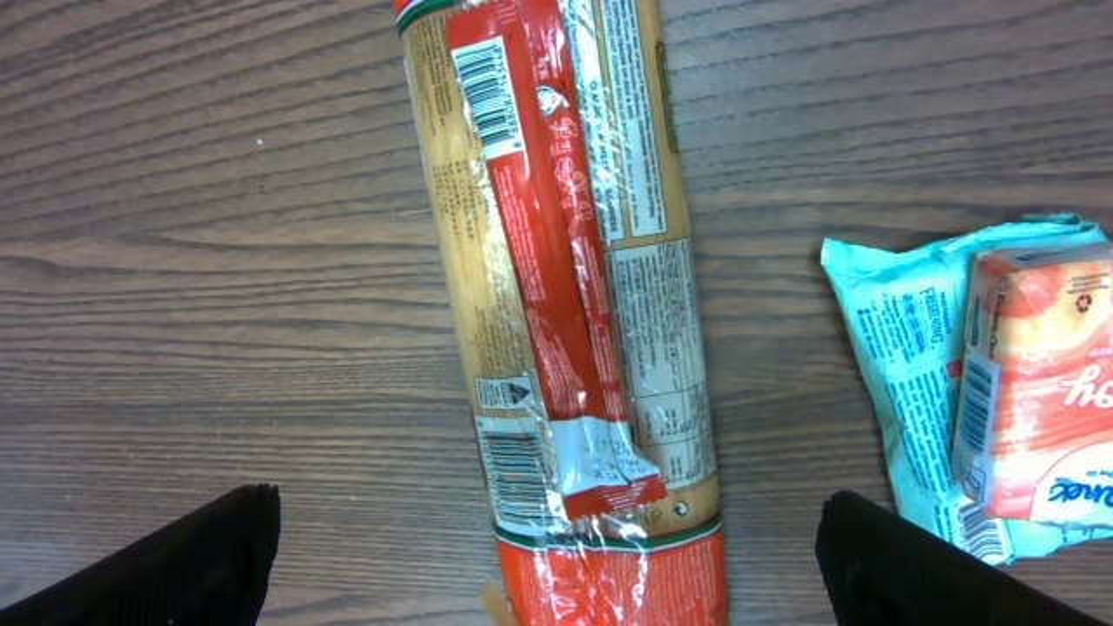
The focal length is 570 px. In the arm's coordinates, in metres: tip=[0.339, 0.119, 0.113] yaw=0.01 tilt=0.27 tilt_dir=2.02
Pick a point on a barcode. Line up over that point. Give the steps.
Barcode: pixel (487, 96)
Where the gripper would land: (583, 376)
Error right in the image ≈ -0.028 m
Error up in the image ≈ 0.082 m
Image right, in the arm's axes = (cos(yaw), sin(yaw)) = (cos(0.01), sin(0.01)) = (1.000, 0.010)
Image up, in the arm's axes = (-sin(yaw), cos(yaw)) = (-0.010, 1.000)
Move = error right × image right + error up × image up = -0.028 × (1.000, 0.010) + 0.082 × (-0.010, 1.000) = (-0.029, 0.082) m
Target = tip + move = (0.339, 0.119) + (-0.029, 0.082) = (0.310, 0.201) m
Length of the move = √((-0.029)² + 0.082²) = 0.087 m
Lined up before moving (within 0.02 m)? 0.087 ≥ 0.02, so no
